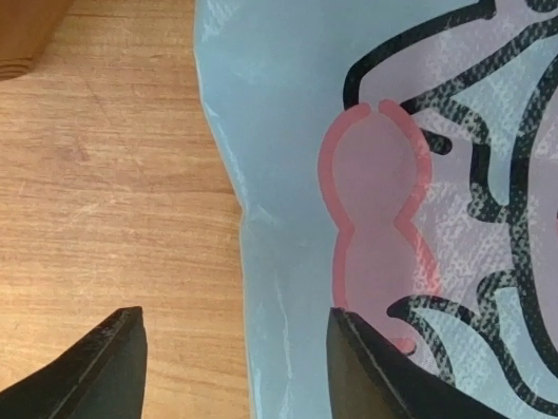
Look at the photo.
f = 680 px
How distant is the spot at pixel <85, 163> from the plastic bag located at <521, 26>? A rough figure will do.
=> approximately 12cm
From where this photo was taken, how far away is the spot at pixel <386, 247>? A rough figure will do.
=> approximately 18cm
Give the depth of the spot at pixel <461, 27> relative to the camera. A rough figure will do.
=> approximately 17cm
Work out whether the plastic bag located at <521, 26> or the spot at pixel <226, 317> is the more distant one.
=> the spot at pixel <226, 317>
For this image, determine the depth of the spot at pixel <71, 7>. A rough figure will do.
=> approximately 18cm
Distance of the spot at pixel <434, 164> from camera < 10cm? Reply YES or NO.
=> NO
